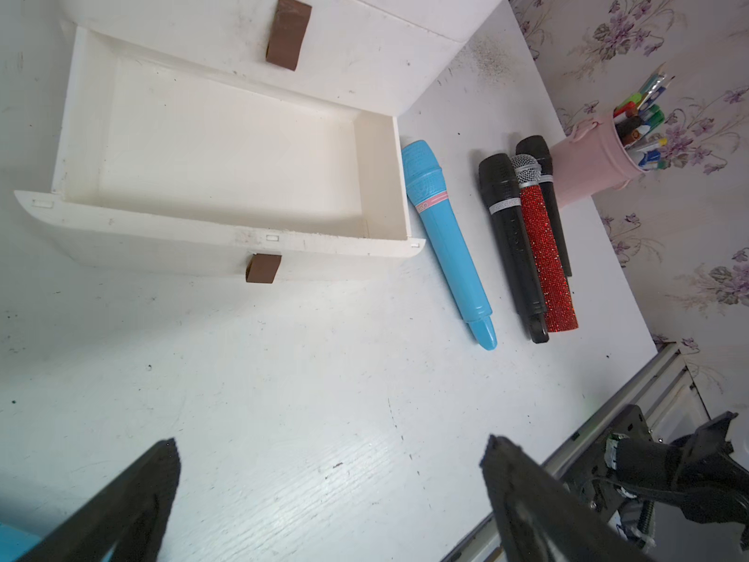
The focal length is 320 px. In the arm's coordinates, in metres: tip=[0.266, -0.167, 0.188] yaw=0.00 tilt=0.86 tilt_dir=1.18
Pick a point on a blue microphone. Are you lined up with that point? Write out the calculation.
Blue microphone: pixel (424, 180)
Going straight down, the gripper lands at: (243, 411)
Offset right in the image ~ 0.168 m
Offset up in the image ~ 0.215 m
Image right, in the arm's axes = (cos(yaw), sin(yaw)) = (cos(0.00), sin(0.00)) = (1.000, 0.000)
Image up, in the arm's axes = (-sin(yaw), cos(yaw)) = (0.000, 1.000)
Move = offset right * image right + offset up * image up = 0.168 * (1.000, 0.000) + 0.215 * (0.000, 1.000) = (0.168, 0.215) m
Target = tip + move = (0.266, -0.167) + (0.168, 0.215) = (0.434, 0.048) m
Distance to move = sqrt(0.168**2 + 0.215**2) = 0.273 m
Lined up (within 0.02 m)? 0.273 >= 0.02, so no
